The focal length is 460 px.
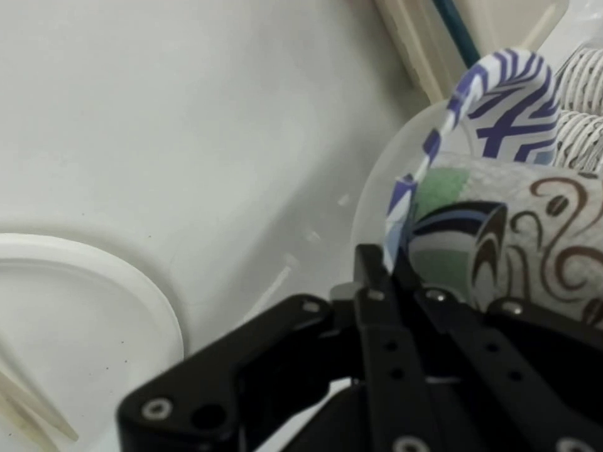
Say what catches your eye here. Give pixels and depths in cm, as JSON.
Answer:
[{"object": "brown-patterned paper cup", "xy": [597, 251], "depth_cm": 13.3}, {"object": "plate", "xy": [505, 122], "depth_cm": 22.0}]

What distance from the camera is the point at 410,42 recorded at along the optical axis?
1.011 feet

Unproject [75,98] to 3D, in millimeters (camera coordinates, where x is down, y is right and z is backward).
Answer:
(-67, -119, -240)

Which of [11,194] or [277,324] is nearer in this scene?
[277,324]

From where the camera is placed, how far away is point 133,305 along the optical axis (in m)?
0.300

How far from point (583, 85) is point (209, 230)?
0.445 metres

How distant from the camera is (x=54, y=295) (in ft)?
0.882

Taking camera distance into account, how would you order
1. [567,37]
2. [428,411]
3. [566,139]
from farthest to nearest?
[567,37] → [566,139] → [428,411]

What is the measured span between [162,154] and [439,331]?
0.220 metres

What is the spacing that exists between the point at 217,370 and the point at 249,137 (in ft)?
0.781

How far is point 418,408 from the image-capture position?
0.077 meters

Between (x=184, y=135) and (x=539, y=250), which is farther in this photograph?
(x=184, y=135)

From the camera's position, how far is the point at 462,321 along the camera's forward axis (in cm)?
11.2

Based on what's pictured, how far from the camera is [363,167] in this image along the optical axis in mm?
395

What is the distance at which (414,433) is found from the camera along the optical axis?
0.234ft

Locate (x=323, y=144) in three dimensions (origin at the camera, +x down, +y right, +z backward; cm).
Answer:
(-6.3, 1.7, -35.7)

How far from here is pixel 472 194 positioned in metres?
0.166
